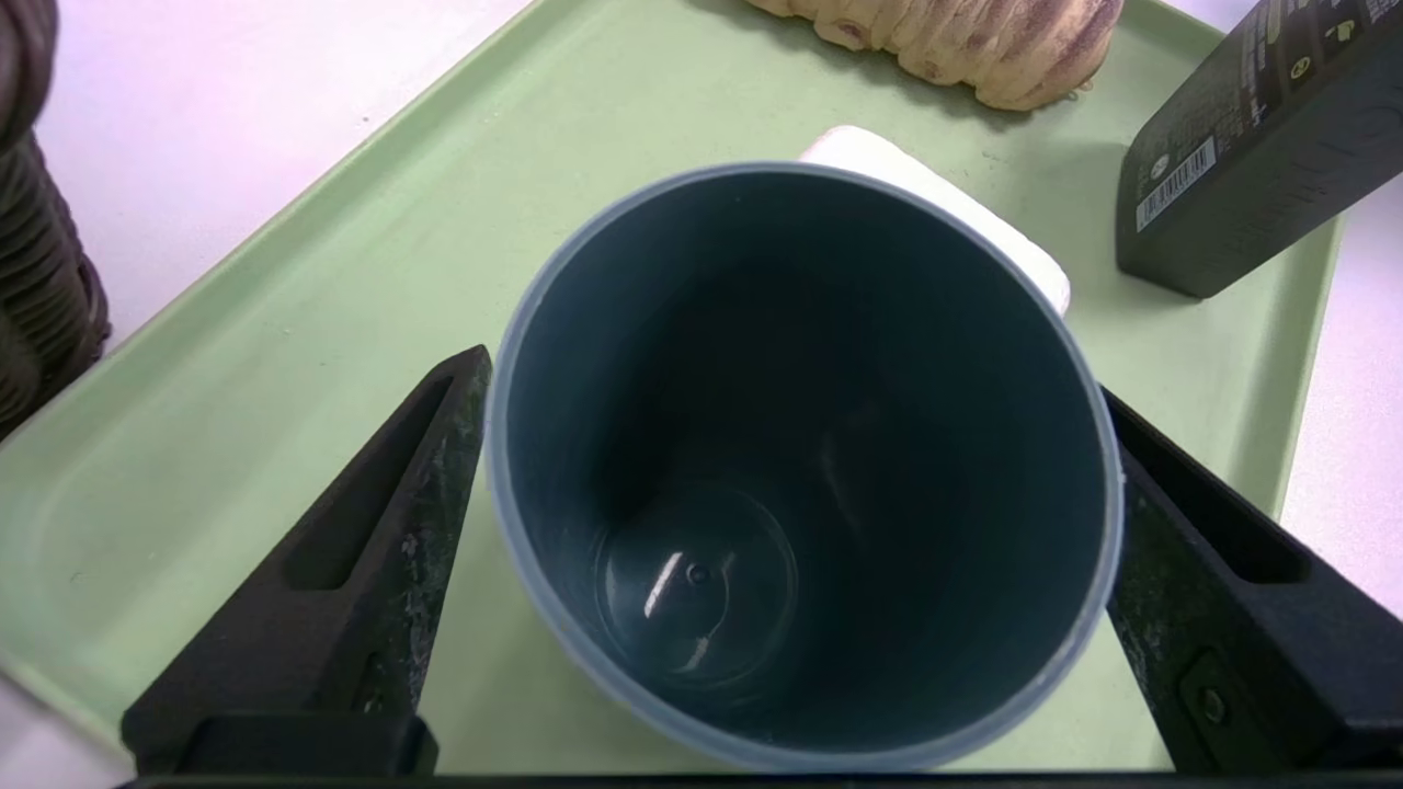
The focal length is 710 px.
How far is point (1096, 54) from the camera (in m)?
0.234
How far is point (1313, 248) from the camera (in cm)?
24.3
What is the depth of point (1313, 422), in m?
0.220
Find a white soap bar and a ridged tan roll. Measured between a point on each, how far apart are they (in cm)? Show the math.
White soap bar: pixel (850, 149), depth ≈ 19.8 cm
Ridged tan roll: pixel (1021, 47), depth ≈ 23.0 cm
Difference across the image ≈ 7.8 cm
Depth difference = 23.0 − 19.8 = 3.2 cm
Straight-line distance = √(difference across the image² + depth difference²) = √(7.8² + 3.2²) = 8.4 cm
